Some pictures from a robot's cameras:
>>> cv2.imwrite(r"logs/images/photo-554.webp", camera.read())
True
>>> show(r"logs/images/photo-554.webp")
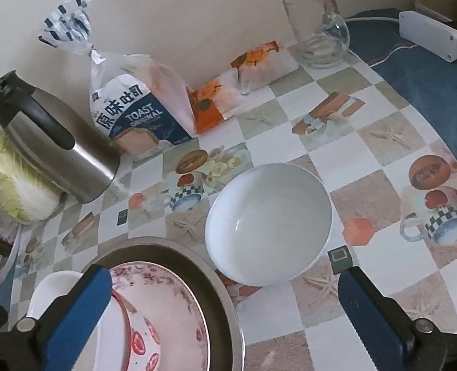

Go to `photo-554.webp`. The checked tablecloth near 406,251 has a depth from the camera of twenty centimetres.
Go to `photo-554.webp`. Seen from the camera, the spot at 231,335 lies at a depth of eighteen centimetres.
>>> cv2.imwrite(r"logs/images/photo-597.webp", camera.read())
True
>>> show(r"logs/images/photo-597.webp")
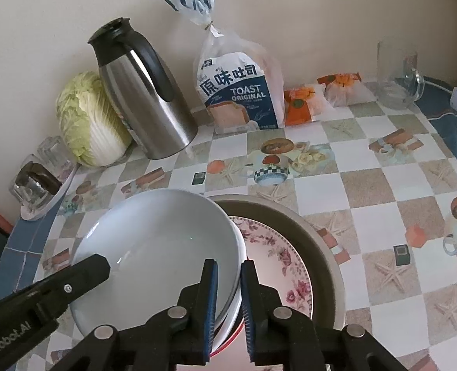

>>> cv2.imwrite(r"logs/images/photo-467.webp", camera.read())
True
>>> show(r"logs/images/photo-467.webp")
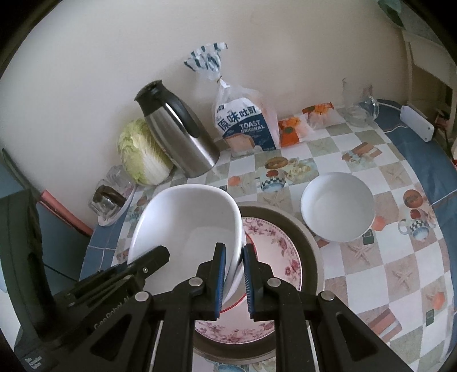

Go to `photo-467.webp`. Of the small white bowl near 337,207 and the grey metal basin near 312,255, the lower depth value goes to the grey metal basin.
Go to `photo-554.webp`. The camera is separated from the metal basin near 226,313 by nineteen centimetres.
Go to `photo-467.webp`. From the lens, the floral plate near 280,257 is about twenty-two centimetres away.
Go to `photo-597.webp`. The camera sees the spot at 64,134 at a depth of forty centimetres.
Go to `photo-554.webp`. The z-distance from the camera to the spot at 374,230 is twenty-three centimetres.
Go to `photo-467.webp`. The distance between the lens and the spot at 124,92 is forty-one centimetres.
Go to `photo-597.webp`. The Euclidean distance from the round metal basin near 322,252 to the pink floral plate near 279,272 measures five centimetres.
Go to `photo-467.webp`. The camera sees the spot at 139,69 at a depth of thirty-six centimetres.
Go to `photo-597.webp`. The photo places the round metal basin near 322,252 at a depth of nineteen centimetres.
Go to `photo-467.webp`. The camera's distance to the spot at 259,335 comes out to sixteen centimetres.
